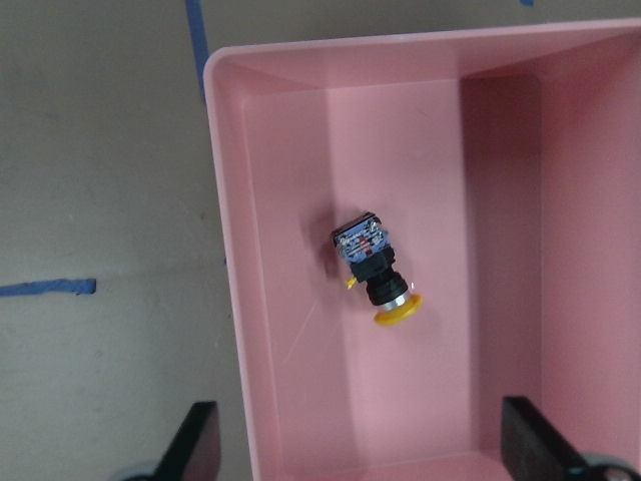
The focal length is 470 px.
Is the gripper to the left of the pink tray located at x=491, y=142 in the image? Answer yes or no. Yes.
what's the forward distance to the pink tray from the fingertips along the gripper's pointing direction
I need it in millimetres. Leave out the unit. 197
